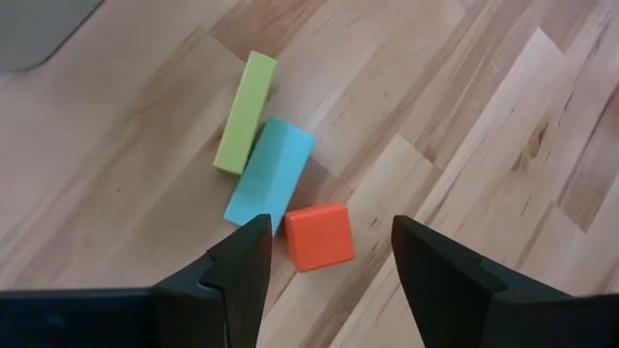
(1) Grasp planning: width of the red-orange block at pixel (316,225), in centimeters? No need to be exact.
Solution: 3
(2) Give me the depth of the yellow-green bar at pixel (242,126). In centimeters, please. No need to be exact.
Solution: 15
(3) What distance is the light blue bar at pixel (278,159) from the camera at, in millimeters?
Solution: 172
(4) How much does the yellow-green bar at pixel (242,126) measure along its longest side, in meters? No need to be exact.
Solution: 0.06
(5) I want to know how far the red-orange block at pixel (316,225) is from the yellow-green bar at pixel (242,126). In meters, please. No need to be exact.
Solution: 0.06
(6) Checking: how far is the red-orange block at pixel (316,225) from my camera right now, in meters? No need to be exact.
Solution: 0.16
